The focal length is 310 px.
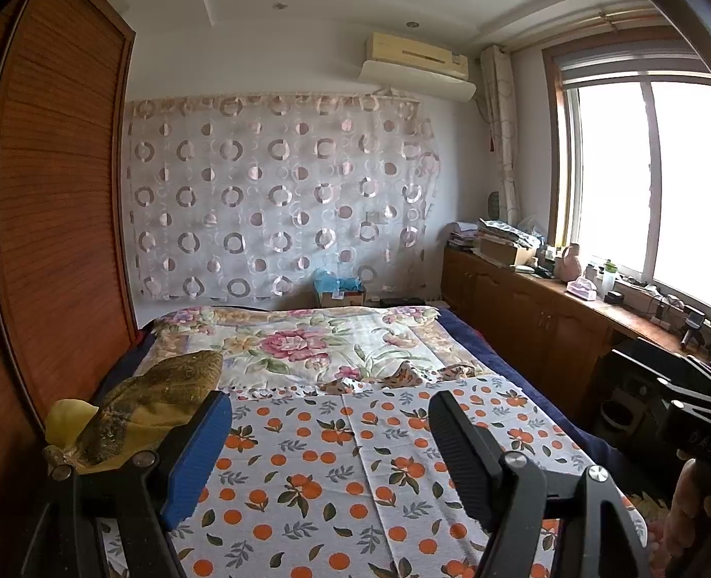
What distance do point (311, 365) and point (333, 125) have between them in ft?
5.172

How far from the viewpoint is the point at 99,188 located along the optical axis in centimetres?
78.2

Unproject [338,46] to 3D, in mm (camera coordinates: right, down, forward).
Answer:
(-72, -1698, 1719)

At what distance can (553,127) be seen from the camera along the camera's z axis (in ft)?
5.122

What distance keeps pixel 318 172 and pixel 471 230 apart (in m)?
1.117

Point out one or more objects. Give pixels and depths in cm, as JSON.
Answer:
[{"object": "bed", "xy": [338, 483], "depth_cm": 31.0}]

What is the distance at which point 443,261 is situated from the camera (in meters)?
2.371

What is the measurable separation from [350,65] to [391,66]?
0.320m

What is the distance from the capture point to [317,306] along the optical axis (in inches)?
84.22

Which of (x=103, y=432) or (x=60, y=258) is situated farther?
(x=60, y=258)

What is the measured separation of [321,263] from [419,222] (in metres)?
0.766

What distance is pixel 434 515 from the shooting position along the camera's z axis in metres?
0.268

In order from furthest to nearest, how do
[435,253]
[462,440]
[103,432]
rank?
[435,253] > [103,432] > [462,440]

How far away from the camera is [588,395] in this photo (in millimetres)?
1128

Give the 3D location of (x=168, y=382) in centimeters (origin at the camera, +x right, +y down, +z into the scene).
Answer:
(-25.3, 12.3, 36.1)

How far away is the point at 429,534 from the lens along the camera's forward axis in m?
0.243

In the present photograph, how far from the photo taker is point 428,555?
0.219 meters

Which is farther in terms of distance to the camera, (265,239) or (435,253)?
(435,253)
